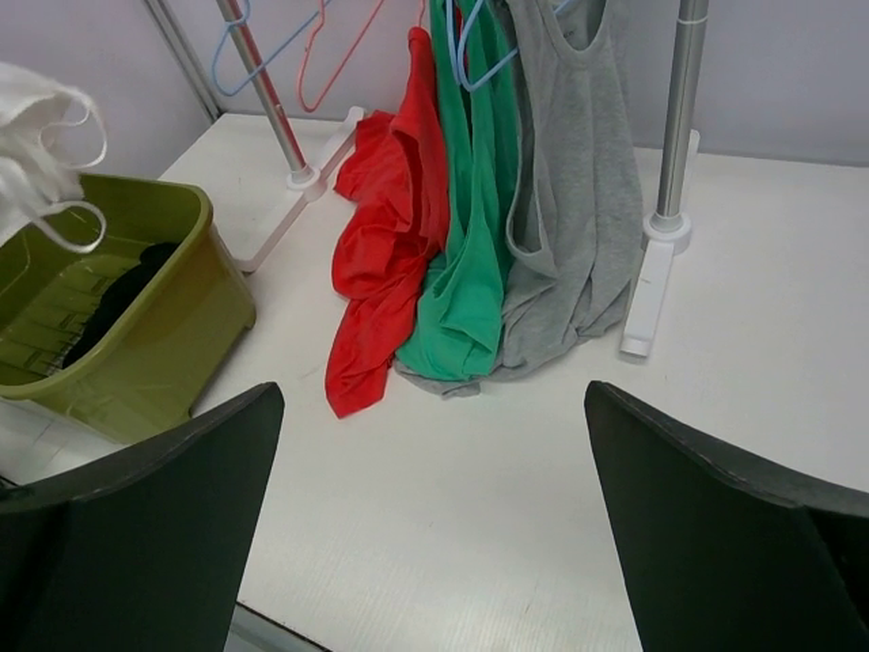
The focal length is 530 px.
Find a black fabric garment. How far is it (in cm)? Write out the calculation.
Pixel: (122, 292)
Endpoints: (62, 363), (164, 243)
Size in pixels = sqrt((164 - 62)^2 + (363 - 243)^2) = 157 px
True size: about 18.7 cm
Distance from the camera = focal length * true size / size in pixels = 530 * 18.7 / 157 = 63.1 cm
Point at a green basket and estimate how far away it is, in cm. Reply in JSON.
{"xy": [133, 387], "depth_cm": 50.8}
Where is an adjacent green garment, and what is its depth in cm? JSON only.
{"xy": [454, 342], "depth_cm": 53.8}
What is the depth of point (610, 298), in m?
0.559
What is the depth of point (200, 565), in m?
0.101
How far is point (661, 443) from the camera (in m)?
0.100
